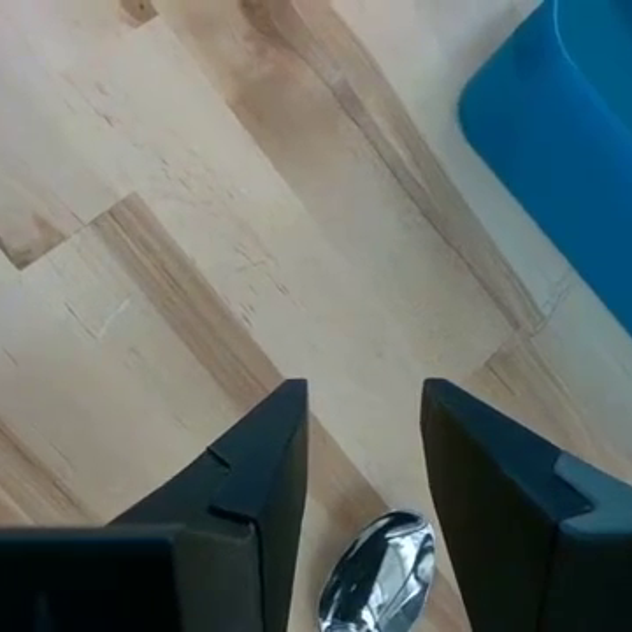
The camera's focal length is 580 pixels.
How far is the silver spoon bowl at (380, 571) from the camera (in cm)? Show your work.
Actual span ≈ 3.5 cm
Opposite edges: (332, 571), (434, 571)
Span in the image = 434 - 332 = 102 px
Depth = focal length × actual span / span in the image = 580 × 3.5 / 102 = 19.9 cm
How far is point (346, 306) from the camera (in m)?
0.210
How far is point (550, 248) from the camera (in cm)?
24.0
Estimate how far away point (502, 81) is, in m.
0.192
